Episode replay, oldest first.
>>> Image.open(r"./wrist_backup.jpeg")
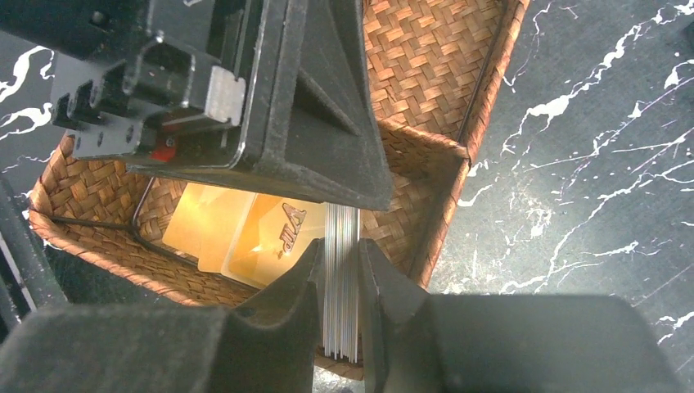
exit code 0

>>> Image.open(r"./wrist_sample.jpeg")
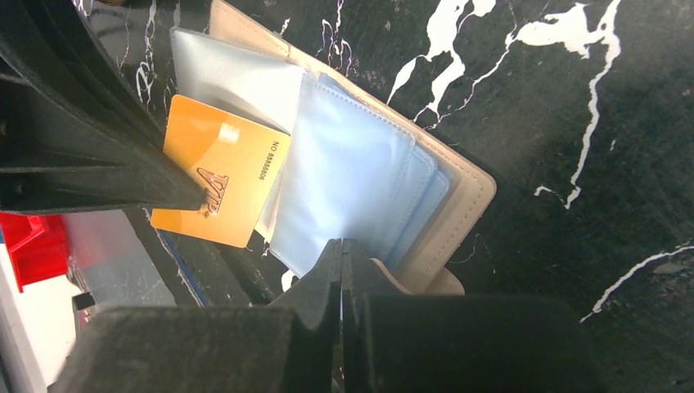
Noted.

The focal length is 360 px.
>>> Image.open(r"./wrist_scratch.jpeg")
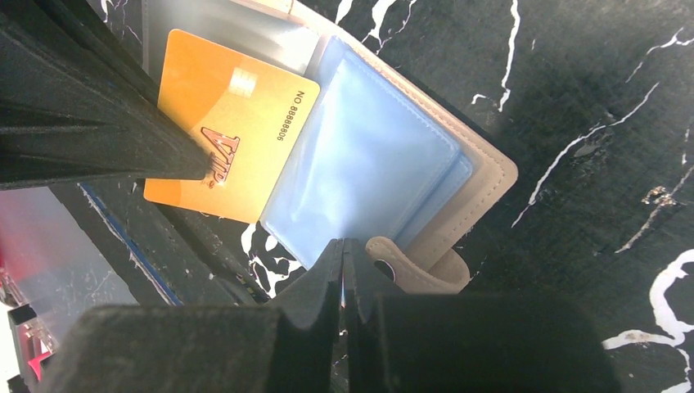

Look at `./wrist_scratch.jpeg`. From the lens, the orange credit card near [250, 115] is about 139 mm away.
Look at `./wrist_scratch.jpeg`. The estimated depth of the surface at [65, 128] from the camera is 117 mm.
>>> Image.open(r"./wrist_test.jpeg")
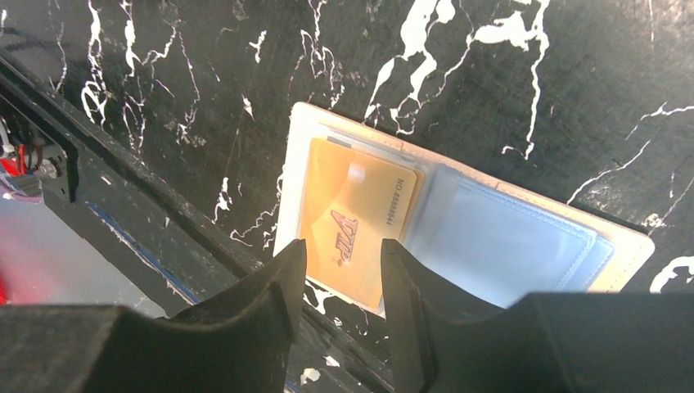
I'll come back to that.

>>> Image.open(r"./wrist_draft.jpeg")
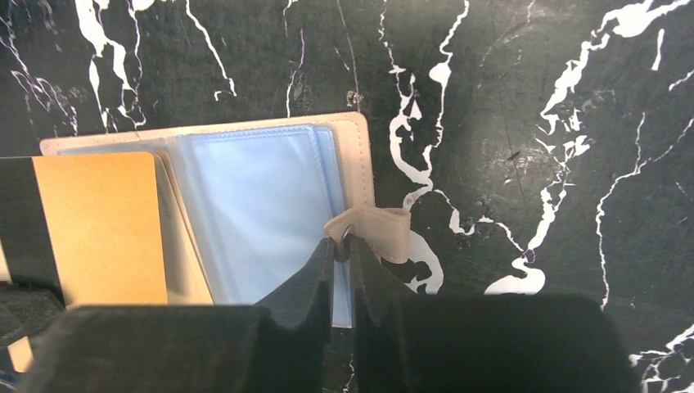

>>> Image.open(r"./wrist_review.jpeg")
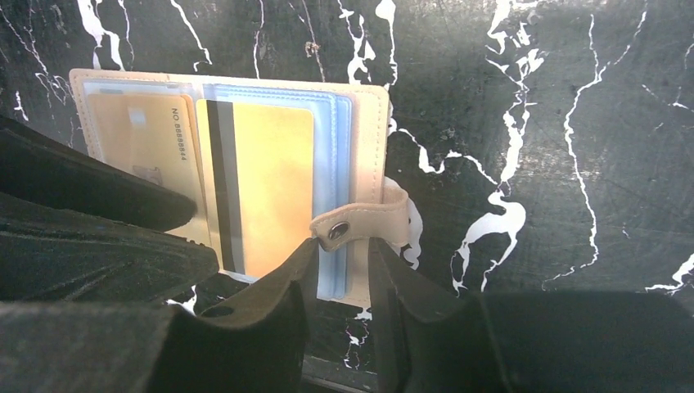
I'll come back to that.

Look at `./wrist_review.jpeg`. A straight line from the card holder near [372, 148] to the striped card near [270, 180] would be 48 mm long.
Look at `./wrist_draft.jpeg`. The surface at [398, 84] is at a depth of 126 mm.
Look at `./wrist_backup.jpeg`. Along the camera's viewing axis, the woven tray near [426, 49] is 248 mm out.
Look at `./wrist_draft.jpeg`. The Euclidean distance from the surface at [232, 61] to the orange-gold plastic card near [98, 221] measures 78 mm.
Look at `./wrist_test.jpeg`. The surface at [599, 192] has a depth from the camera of 131 mm.
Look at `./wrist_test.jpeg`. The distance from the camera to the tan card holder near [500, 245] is 152 mm.
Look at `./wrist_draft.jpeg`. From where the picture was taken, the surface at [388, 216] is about 137 mm away.
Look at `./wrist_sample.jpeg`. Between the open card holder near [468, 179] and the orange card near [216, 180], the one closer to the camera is the open card holder.
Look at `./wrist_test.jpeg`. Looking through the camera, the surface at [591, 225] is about 133 mm away.
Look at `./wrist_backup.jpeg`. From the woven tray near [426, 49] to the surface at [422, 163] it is 98 mm.
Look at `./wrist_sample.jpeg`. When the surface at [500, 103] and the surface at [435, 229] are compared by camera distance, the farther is the surface at [435, 229].
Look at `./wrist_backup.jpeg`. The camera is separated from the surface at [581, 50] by 241 mm.
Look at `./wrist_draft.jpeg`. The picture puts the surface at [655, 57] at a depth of 107 mm.
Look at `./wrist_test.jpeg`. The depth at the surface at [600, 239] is 130 mm.
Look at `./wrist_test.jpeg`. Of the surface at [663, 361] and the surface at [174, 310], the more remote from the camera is the surface at [174, 310].
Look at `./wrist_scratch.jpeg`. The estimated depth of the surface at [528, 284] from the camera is 122 mm.
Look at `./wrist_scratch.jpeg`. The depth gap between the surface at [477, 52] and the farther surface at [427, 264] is 26 mm.
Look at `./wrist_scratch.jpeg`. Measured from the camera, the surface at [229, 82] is 130 mm away.
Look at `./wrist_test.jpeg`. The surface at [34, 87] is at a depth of 296 mm.
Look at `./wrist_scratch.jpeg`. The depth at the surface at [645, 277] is 103 mm.
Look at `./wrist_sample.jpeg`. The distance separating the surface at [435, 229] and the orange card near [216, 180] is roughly 111 mm.
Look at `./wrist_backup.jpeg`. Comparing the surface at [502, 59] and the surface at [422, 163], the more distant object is the surface at [422, 163].
